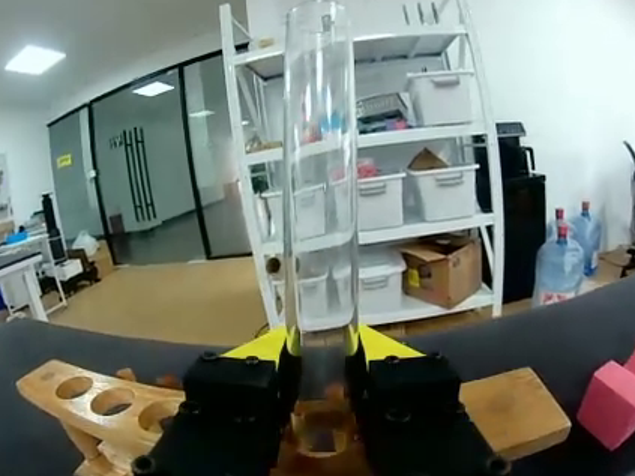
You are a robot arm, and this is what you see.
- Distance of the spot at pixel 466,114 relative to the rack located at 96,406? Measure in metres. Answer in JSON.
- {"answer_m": 1.43}
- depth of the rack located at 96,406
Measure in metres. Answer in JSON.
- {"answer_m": 0.09}
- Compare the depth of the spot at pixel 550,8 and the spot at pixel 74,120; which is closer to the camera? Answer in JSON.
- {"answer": "spot at pixel 550,8"}
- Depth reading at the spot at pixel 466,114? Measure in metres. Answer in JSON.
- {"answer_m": 1.18}
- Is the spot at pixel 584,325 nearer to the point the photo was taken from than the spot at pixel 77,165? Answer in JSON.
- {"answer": true}
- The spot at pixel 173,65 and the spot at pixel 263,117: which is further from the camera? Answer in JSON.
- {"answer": "spot at pixel 173,65"}
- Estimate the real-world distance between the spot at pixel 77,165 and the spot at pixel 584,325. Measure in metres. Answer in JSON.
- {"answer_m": 4.96}
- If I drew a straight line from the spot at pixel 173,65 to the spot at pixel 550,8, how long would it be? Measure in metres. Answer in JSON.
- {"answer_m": 3.66}
